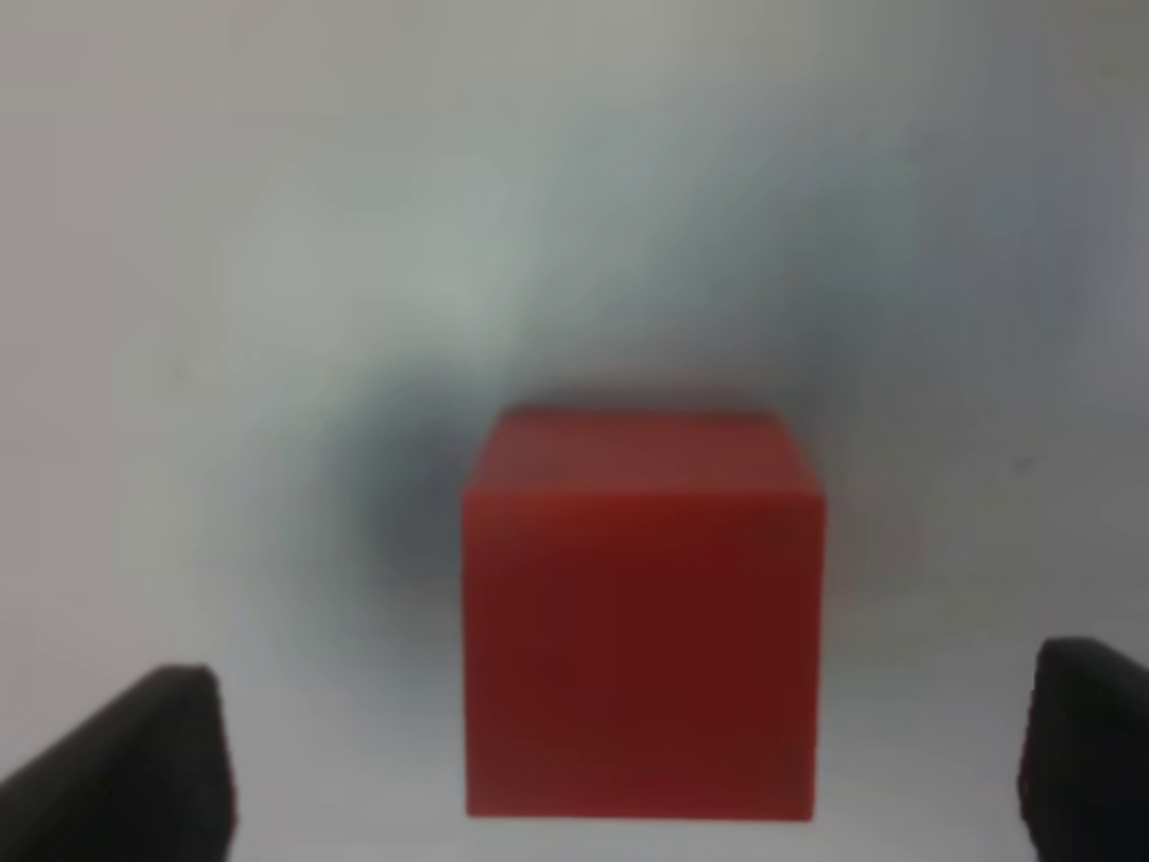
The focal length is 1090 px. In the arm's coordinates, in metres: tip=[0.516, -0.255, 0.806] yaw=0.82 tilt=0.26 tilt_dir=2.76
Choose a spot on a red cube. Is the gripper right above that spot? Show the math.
Red cube: at (640, 611)
Going straight down, the gripper lands at: (602, 691)
Error right in the picture: about 0.004 m
Error up in the picture: about 0.009 m
Picture right, in the arm's axes = (cos(yaw), sin(yaw)) = (cos(0.82), sin(0.82)) = (0.682, 0.731)
Picture up, in the arm's axes = (-sin(yaw), cos(yaw)) = (-0.731, 0.682)
Move = error right * picture right + error up * picture up = 0.004 * (0.682, 0.731) + 0.009 * (-0.731, 0.682) = (-0.004, 0.009) m
Goal = tip + move = (0.516, -0.255) + (-0.004, 0.009) = (0.512, -0.246) m
Length of the move = sqrt((-0.004)^2 + 0.009^2) = 0.010 m
Lined up (within 0.02 m)? 0.010 < 0.02, so yes
